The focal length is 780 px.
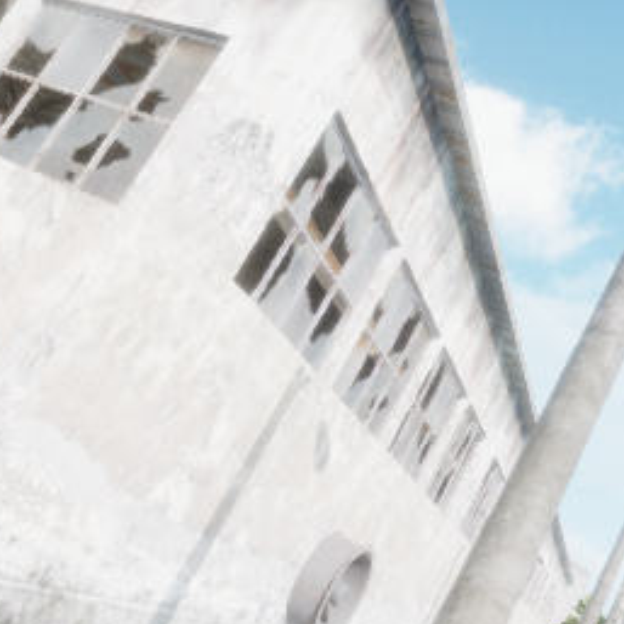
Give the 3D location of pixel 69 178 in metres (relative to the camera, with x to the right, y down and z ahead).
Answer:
(-9.58, -5.30, 29.90)

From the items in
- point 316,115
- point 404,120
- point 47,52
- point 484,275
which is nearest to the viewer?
point 316,115

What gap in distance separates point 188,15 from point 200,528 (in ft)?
22.9

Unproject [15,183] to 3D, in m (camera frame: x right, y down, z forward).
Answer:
(-3.84, -1.68, 9.79)

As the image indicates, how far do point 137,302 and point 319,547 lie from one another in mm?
8313

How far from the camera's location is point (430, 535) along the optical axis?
22.2m

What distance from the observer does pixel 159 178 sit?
904 centimetres

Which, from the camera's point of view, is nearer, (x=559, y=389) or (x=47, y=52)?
(x=559, y=389)

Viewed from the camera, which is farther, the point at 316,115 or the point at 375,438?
the point at 375,438

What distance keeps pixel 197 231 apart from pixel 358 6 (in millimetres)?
3514

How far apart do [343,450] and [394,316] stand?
10696 millimetres

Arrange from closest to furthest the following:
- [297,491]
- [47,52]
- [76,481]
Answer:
1. [76,481]
2. [297,491]
3. [47,52]

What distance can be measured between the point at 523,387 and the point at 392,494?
7.81m

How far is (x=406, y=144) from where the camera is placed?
39.2ft

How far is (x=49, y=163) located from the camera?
29123mm

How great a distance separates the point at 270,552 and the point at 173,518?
11.6ft

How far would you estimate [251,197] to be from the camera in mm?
9037

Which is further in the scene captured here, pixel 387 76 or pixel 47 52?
pixel 47 52

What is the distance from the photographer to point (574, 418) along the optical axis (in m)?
5.75

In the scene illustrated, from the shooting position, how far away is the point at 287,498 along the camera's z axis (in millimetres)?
13069

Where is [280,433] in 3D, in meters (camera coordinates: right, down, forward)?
(-0.51, 1.83, 11.94)

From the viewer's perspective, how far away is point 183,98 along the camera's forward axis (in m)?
17.7

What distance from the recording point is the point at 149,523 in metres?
9.77
